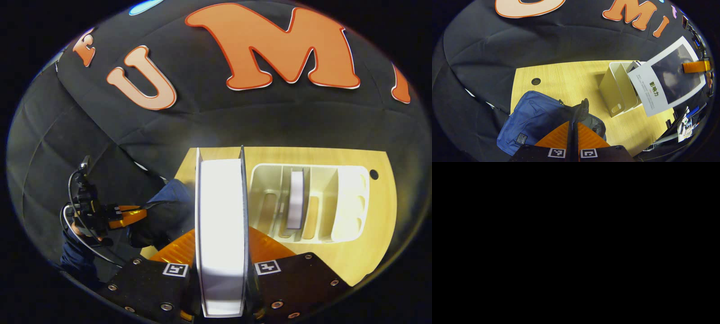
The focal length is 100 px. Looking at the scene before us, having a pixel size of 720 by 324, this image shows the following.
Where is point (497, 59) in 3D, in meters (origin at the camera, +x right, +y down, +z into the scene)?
(-0.455, -0.155, 0.411)

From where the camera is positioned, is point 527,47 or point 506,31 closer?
point 506,31

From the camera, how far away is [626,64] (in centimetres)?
47.0

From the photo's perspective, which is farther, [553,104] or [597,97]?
[597,97]

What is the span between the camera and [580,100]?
0.497m

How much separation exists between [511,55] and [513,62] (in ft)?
0.262

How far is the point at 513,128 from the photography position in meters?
0.245

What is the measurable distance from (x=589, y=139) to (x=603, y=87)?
0.452m

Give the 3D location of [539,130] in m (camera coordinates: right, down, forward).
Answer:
(-0.127, 0.197, 0.280)

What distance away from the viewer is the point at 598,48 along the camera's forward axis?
58.1cm

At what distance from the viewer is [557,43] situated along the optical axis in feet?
1.577

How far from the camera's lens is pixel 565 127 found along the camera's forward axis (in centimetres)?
11.4

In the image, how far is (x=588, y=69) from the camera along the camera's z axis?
0.666 meters

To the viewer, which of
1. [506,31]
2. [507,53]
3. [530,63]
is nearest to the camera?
[506,31]

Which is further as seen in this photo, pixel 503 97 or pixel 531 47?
pixel 503 97

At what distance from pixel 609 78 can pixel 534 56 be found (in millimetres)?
451

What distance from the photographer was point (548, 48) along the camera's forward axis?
1.642 feet

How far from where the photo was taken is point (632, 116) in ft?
1.473

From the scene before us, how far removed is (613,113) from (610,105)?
0.055 metres

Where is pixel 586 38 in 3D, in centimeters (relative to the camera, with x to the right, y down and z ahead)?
(6.1, -27.0, 48.6)

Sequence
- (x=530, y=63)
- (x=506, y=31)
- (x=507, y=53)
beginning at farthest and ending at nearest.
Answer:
(x=530, y=63)
(x=507, y=53)
(x=506, y=31)

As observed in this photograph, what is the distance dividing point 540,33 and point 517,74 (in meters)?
0.360

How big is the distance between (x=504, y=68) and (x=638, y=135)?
3.139 ft
